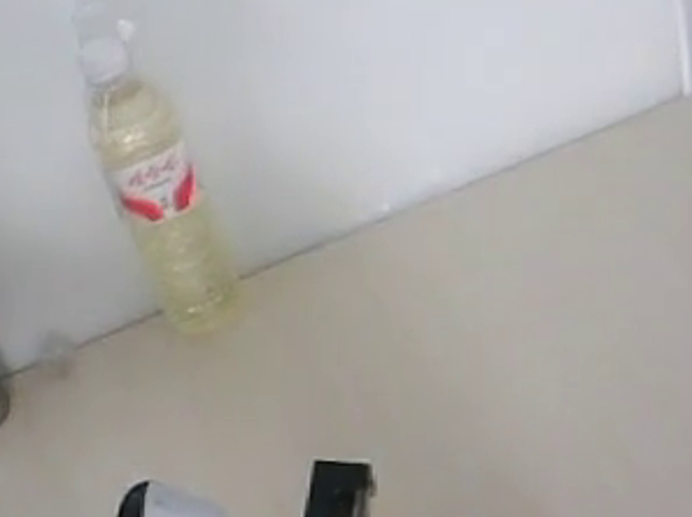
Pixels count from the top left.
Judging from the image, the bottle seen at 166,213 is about nine inches long.
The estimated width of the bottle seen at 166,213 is two inches.
